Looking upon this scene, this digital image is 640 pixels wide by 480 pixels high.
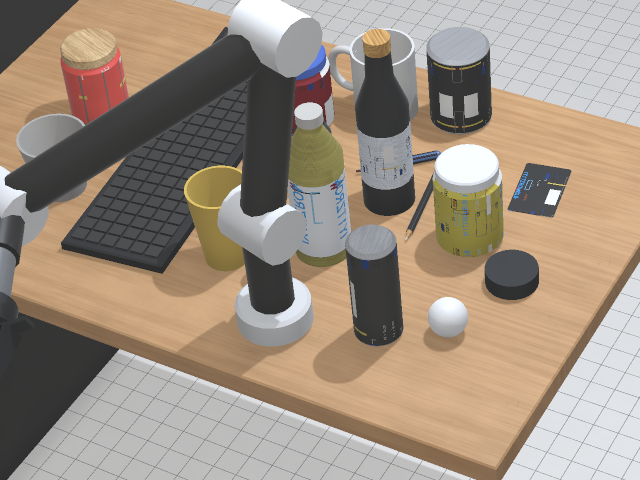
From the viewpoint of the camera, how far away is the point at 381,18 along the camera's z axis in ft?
11.982

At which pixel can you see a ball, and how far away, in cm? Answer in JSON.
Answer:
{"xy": [447, 317], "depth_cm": 204.3}

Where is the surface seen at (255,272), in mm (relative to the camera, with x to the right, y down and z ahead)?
(-67, 34, 2034)

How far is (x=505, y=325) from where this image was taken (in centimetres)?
207.8

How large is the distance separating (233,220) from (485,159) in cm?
30.0

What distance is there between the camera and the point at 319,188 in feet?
6.867

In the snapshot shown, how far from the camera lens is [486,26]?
3605mm

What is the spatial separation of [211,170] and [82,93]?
0.271 meters

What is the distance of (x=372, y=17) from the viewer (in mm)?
3657

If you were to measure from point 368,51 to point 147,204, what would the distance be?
1.111 ft

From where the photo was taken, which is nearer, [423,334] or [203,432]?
[423,334]

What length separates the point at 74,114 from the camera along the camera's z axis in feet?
7.814

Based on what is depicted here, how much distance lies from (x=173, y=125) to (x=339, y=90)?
0.509 meters

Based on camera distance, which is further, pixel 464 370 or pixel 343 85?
pixel 343 85

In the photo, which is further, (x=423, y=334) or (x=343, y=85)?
(x=343, y=85)

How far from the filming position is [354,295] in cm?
203.0

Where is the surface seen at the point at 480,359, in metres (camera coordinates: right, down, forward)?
(0.169, 0.126, 2.044)

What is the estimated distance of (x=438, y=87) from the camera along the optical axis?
228.3 cm
